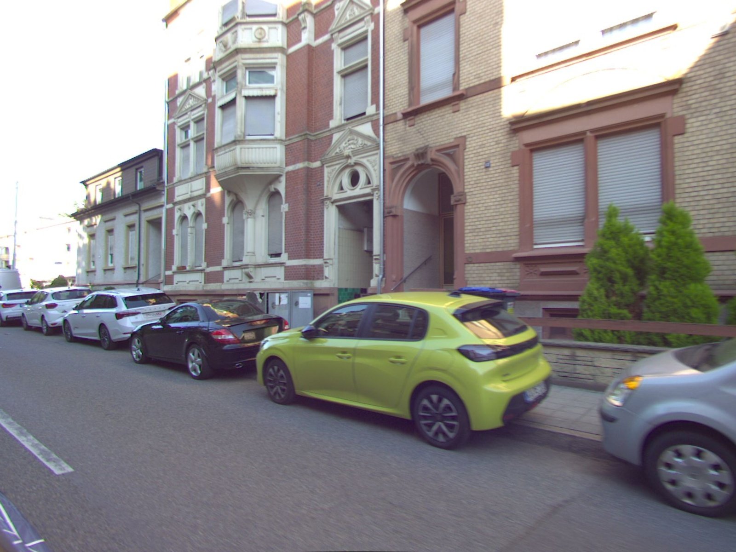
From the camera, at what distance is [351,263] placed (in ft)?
46.3

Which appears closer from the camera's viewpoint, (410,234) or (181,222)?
(410,234)

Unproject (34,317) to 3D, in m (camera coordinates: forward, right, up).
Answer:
(15.55, -11.43, -1.38)

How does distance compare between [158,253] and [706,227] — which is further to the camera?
[158,253]

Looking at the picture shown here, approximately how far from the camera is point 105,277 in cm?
2503

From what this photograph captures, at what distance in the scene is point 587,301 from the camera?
7.61 meters

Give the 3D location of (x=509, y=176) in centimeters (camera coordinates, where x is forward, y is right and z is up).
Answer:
(993, 305, 208)

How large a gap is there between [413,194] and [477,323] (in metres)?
8.56

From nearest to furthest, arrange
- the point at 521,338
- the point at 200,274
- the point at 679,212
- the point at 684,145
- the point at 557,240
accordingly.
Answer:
the point at 521,338, the point at 679,212, the point at 684,145, the point at 557,240, the point at 200,274

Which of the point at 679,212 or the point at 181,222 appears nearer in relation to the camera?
the point at 679,212

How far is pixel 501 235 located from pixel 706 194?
361 cm

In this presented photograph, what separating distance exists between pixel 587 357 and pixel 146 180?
22.1m

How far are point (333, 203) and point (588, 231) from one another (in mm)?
7169

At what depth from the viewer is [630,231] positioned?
7.34 metres

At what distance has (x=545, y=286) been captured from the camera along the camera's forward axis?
9.28 metres

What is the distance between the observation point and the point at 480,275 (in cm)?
1027

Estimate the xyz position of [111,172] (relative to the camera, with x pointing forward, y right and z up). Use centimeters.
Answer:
(2526, -1427, 557)

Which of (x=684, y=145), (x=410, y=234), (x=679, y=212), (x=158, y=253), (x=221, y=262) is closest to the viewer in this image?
(x=679, y=212)

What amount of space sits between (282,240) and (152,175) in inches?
456

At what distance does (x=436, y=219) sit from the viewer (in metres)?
13.3

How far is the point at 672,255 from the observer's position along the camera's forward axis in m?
6.74

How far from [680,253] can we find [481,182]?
176 inches

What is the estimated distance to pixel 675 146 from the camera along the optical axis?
7.97 meters
